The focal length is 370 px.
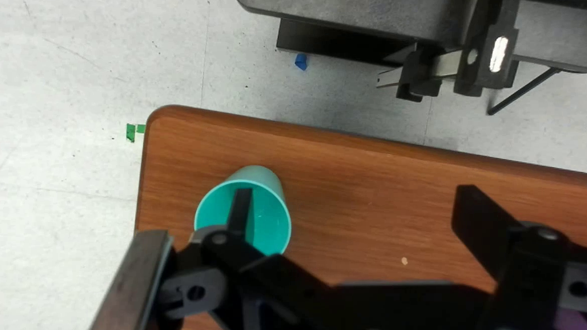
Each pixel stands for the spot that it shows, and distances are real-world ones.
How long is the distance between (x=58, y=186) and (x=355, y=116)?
0.88 m

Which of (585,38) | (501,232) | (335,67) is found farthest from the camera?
(335,67)

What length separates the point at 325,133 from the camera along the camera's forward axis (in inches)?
10.02

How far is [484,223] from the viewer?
5.42 inches

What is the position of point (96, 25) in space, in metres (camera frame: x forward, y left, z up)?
(0.973, 0.523, 0.372)

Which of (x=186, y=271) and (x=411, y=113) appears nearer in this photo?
(x=186, y=271)

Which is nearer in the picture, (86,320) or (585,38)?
(585,38)

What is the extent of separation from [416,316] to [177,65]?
3.325 feet

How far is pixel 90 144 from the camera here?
3.402 ft

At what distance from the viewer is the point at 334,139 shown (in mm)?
252

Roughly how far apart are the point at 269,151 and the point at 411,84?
0.14m

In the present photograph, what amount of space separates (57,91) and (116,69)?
0.18m

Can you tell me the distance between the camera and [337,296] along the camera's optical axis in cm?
8.2

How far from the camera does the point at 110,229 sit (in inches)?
42.75

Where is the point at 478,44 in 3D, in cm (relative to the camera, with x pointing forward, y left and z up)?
(20.8, -10.4, 6.8)

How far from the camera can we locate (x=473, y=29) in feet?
0.72

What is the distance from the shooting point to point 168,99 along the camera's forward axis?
100.9 cm

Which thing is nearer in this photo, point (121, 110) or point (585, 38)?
point (585, 38)

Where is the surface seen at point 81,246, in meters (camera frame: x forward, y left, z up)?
(1.097, 0.633, -0.243)

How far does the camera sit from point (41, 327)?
1.15m

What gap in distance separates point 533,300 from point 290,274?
5.4cm

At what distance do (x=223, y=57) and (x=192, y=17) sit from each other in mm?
127

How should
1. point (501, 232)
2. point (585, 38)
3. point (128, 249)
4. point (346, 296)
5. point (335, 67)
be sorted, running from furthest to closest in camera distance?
point (335, 67), point (585, 38), point (501, 232), point (128, 249), point (346, 296)
